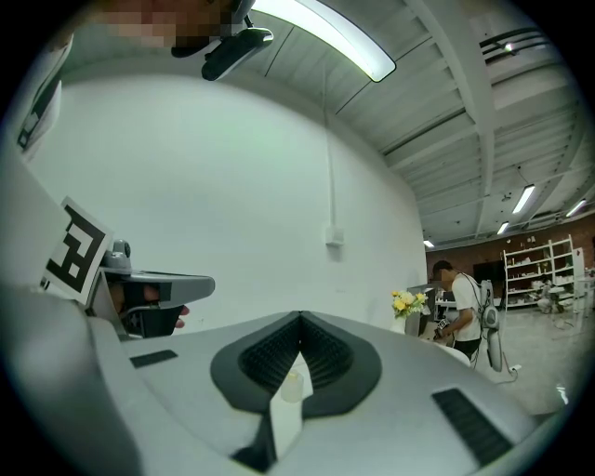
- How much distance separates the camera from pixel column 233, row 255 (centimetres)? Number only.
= 44.1
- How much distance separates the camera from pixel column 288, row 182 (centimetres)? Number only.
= 60.6
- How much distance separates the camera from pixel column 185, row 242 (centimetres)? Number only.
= 36.8
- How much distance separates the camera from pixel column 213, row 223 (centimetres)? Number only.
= 42.3
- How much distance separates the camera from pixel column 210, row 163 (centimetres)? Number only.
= 44.1
